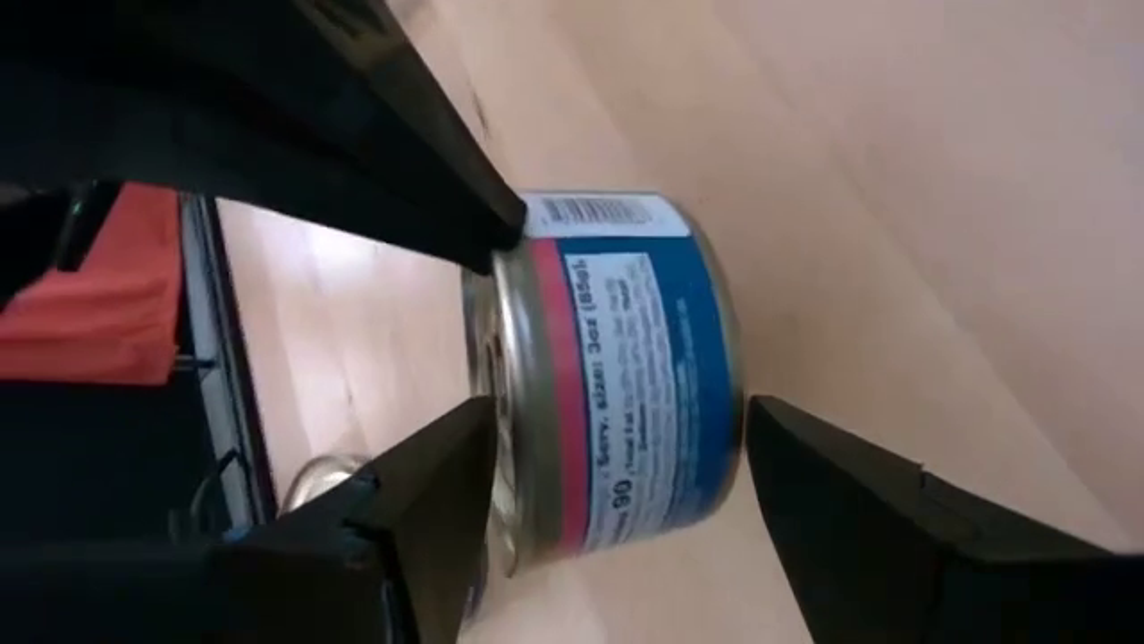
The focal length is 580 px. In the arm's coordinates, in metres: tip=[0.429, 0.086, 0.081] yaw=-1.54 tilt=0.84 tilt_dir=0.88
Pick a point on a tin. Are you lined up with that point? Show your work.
Tin: at (615, 387)
Where the gripper would land if it went straight down: (622, 422)
Offset right in the picture ≈ 0.006 m
Offset up in the picture ≈ 0.006 m
Picture right, in the arm's axes = (cos(yaw), sin(yaw)) = (cos(-1.54), sin(-1.54)) = (0.031, -1.000)
Picture up, in the arm's axes = (-sin(yaw), cos(yaw)) = (1.000, 0.031)
Move = offset right × picture right + offset up × picture up = 0.006 × (0.031, -1.000) + 0.006 × (1.000, 0.031) = (0.006, -0.006) m
Target = tip + move = (0.429, 0.086) + (0.006, -0.006) = (0.435, 0.080) m
Length of the move = √(0.006² + (-0.006)²) = 0.008 m
Lined up (within 0.02 m)? 0.008 < 0.02, so yes
